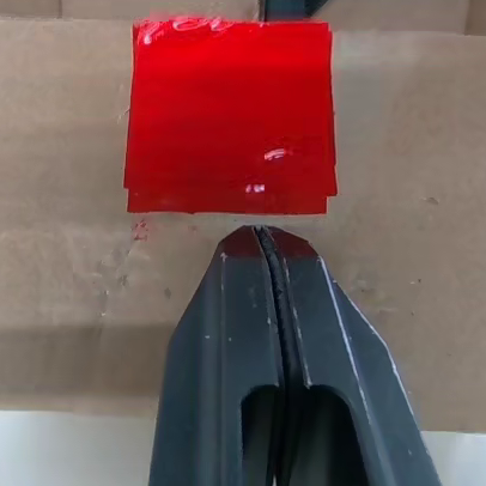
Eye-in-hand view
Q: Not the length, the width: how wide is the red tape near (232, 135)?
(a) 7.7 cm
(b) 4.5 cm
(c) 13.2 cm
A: b
